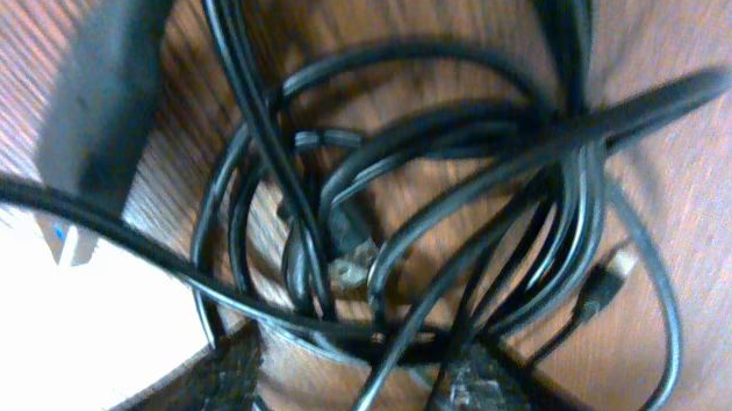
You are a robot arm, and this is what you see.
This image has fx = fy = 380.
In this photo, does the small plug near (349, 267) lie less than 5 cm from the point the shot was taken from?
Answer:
no
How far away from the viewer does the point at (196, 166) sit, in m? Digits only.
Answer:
0.097
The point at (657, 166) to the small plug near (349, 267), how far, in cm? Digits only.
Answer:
10.6
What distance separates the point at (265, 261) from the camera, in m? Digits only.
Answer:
0.114
